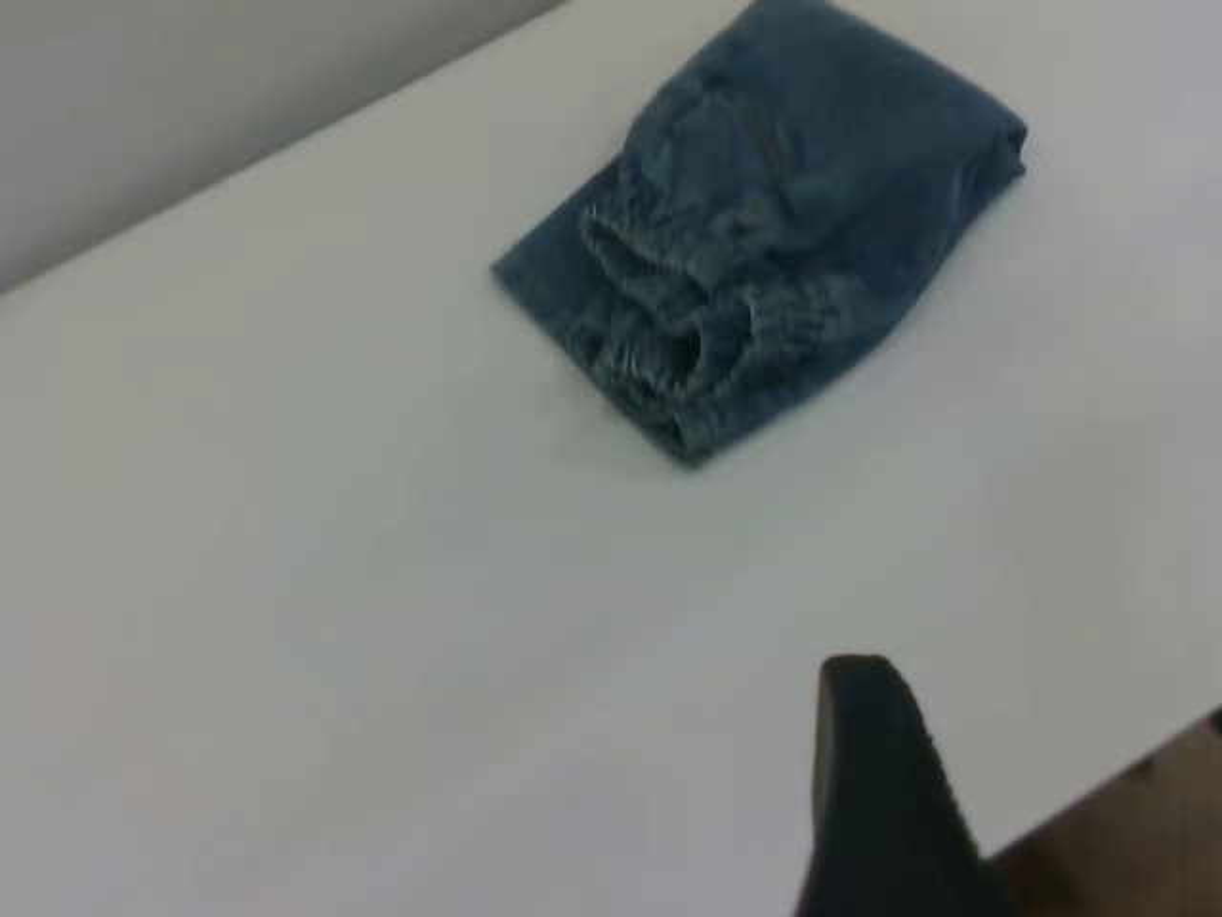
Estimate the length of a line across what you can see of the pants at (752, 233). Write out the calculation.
True span: about 26.4 cm
Edges: (603, 394), (921, 53)
Span in the image = sqrt((921 - 603)^2 + (394 - 53)^2) = 466 px
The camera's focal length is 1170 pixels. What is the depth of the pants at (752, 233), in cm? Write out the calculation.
Distance = focal length * true span / span in the image = 1170 * 26.4 / 466 = 66.3 cm
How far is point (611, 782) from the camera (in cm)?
51.5
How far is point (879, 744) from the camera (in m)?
0.105
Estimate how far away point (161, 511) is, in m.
0.618
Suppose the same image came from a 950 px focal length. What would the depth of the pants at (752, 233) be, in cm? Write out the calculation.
Distance = focal length * true span / span in the image = 950 * 26.4 / 466 = 53.8 cm
